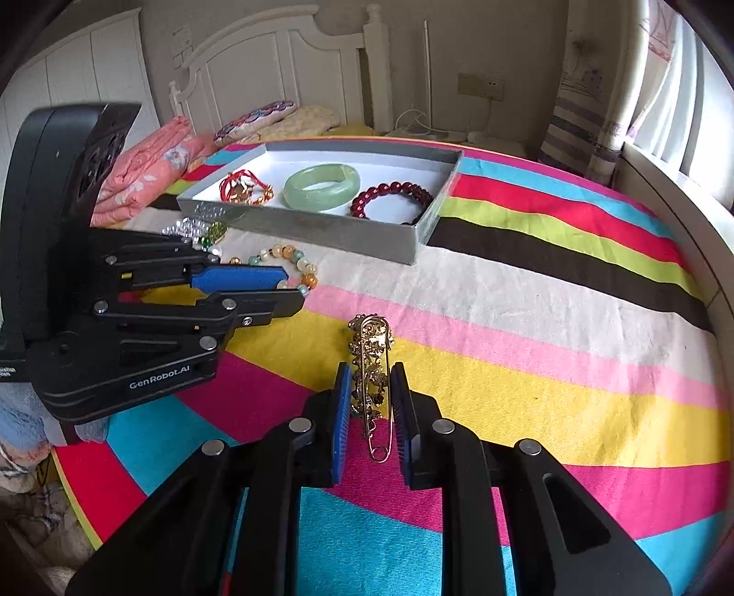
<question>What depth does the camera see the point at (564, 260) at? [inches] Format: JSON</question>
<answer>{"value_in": 7.2}</answer>
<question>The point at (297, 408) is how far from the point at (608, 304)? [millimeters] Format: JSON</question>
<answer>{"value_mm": 216}</answer>
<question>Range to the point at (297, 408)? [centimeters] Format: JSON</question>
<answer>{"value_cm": 13.0}</answer>
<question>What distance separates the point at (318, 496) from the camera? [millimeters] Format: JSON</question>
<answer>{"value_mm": 101}</answer>
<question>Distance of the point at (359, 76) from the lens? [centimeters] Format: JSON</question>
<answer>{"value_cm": 85.6}</answer>
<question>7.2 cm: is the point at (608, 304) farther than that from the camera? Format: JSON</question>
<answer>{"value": true}</answer>
